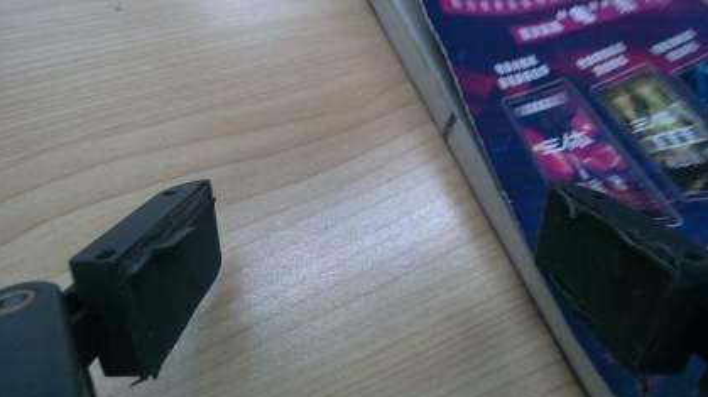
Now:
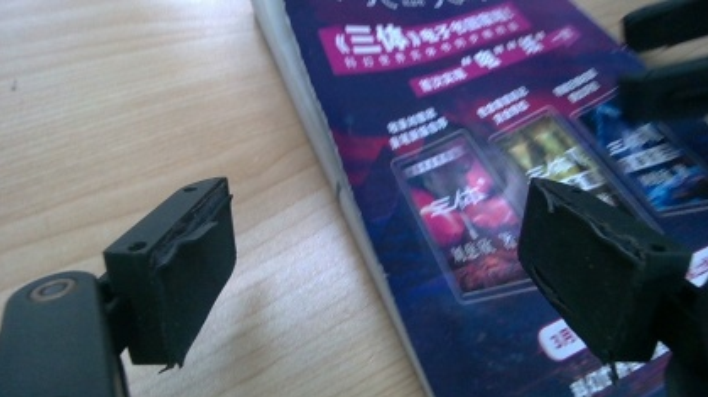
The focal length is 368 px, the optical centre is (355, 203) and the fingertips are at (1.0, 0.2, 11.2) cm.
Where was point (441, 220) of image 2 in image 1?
[552, 159]
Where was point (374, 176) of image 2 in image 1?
[489, 110]
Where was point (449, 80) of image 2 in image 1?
[546, 31]
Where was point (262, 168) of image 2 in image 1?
[366, 101]
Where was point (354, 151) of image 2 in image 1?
[469, 85]
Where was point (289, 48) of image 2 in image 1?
out of view
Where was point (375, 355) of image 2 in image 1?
[492, 281]
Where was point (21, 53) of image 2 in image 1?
out of view
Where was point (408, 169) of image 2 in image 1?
[517, 109]
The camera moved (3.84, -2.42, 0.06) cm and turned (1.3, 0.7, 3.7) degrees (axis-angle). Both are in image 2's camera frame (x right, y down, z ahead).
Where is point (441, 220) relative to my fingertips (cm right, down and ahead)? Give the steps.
Match in image 1: (552, 159)
Lens distortion: small
Without the rotation = (552, 159) rotated by (-1.3, -0.7, -3.7) degrees = (543, 155)
Parallax in x = 543 - 441 = 102 px
Pixels from centre = 543 - 355 = 188 px
Depth = (focal length × move right - pixels from centre × move ahead) / parallax = (368 × 3.84 - 188 × 0.06) / 102 = (1413.12 - 11.28) / 102 = 1401.84 / 102 = 13.7 cm
Right of the camera = (x - centre x) × depth / focal length = (441 - 355) × 13.7 / 368 = 3.2 cm
Down from the camera = (y - centre y) × depth / focal length = (220 - 203) × 13.7 / 368 = 0.6 cm
Offset = (right, down, depth) - fingertips = (3.2, 0.6, 13.7) - (1.0, 0.2, 11.2) = (2.2, 0.4, 2.5) cm
Would the fingertips close on that exact spot? no
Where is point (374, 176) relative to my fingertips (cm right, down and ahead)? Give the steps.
Match in image 1: (489, 110)
Lens distortion: small
Without the rotation = (489, 110) rotated by (-1.3, -0.7, -3.7) degrees = (477, 111)
Parallax in x = 477 - 374 = 103 px
Pixels from centre = 477 - 355 = 122 px
Depth = (focal length × move right - pixels from centre × move ahead) / parallax = (368 × 3.84 - 122 × 0.06) / 103 = (1413.12 - 7.32) / 103 = 1405.8 / 103 = 13.6 cm
Right of the camera = (x - centre x) × depth / focal length = (374 - 355) × 13.6 / 368 = 0.7 cm
Down from the camera = (y - centre y) × depth / focal length = (176 - 203) × 13.6 / 368 = -1.0 cm
Offset = (right, down, depth) - fingertips = (0.7, -1.0, 13.6) - (1.0, 0.2, 11.2) = (-0.3, -1.2, 2.4) cm
Would the fingertips close on that exact spot? no
